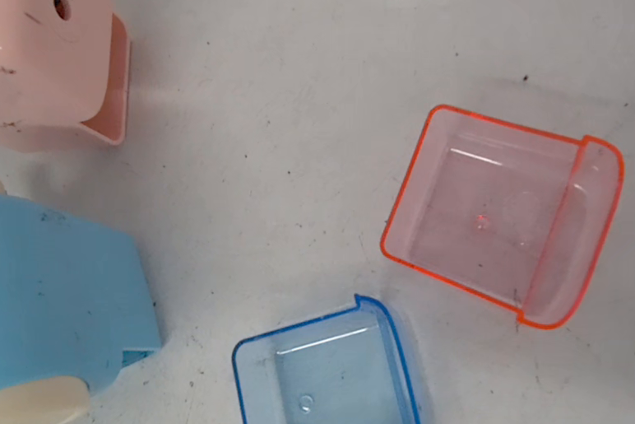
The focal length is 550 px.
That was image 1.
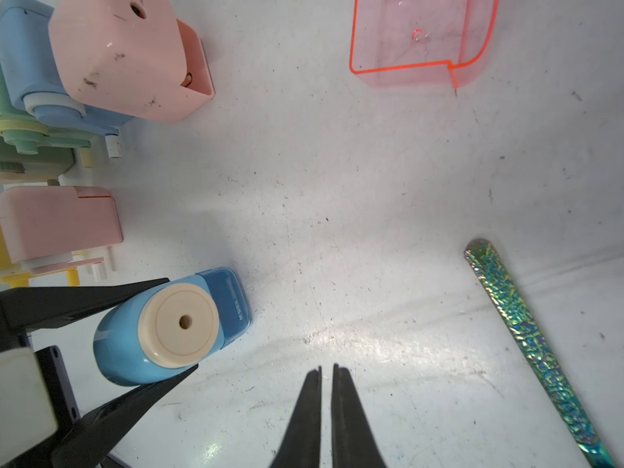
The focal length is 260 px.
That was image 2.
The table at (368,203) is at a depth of 0.166 m.
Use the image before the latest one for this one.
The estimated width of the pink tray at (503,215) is 0.073 m.
